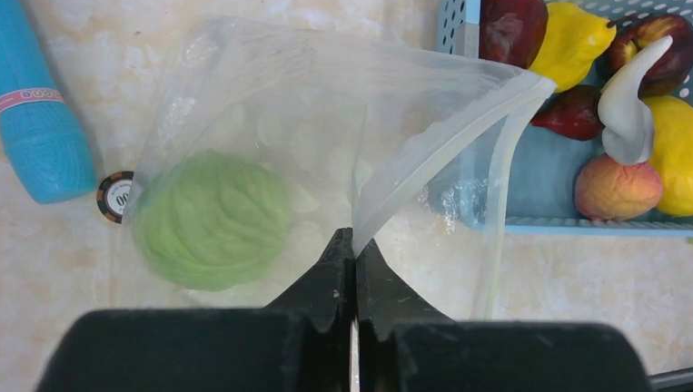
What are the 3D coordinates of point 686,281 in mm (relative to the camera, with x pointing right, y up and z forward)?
(373, -94, 420)

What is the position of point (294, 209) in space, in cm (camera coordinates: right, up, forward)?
(-4.2, -1.1, 31.9)

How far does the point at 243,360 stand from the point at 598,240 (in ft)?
1.474

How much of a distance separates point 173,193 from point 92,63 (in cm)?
11.4

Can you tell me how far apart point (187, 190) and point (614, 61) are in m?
0.392

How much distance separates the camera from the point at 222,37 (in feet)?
1.017

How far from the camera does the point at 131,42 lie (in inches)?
11.66

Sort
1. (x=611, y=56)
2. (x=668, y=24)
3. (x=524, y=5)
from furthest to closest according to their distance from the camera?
(x=611, y=56) > (x=668, y=24) > (x=524, y=5)

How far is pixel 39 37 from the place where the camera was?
0.927ft

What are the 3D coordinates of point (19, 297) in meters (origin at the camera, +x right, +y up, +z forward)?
(-0.233, -0.072, 0.281)

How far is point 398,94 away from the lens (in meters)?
0.331

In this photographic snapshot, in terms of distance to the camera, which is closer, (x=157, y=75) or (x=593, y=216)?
(x=157, y=75)

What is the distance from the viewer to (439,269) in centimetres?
35.4

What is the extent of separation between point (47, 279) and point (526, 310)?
40.3cm

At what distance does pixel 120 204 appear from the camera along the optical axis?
11.54 inches

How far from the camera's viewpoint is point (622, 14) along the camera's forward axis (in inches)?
14.07

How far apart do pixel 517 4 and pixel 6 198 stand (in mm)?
396

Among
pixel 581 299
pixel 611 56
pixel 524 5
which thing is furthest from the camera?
pixel 581 299

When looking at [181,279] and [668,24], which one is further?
[668,24]

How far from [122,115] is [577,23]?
1.182ft

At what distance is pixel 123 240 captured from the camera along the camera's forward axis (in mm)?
296

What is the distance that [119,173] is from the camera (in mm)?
293
